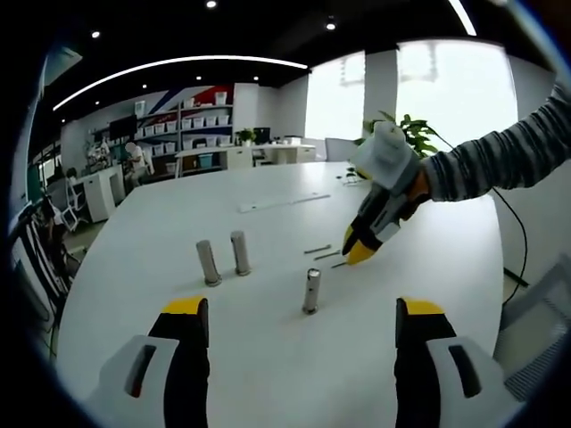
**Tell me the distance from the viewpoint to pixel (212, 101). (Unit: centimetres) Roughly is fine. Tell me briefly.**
I'd estimate 428 centimetres.

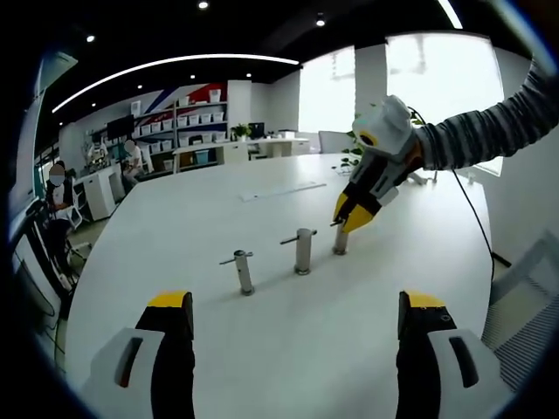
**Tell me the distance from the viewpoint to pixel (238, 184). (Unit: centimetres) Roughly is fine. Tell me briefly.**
I'd estimate 64 centimetres.

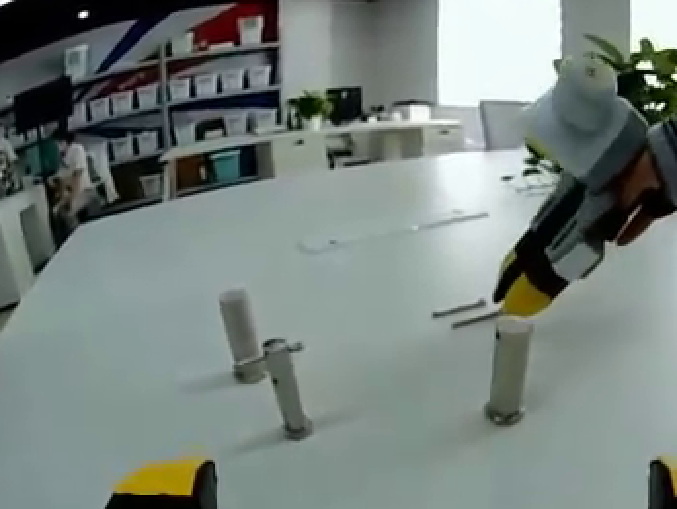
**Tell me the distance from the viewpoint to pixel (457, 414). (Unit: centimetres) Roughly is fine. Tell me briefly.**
I'd estimate 23 centimetres.

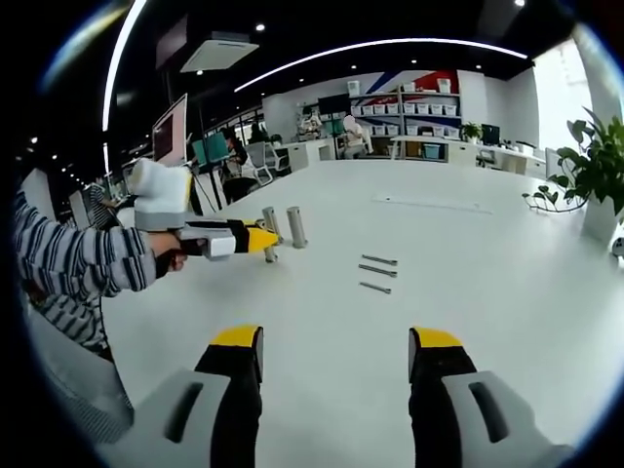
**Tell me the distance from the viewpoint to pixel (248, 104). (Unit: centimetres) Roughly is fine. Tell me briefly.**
I'd estimate 494 centimetres.

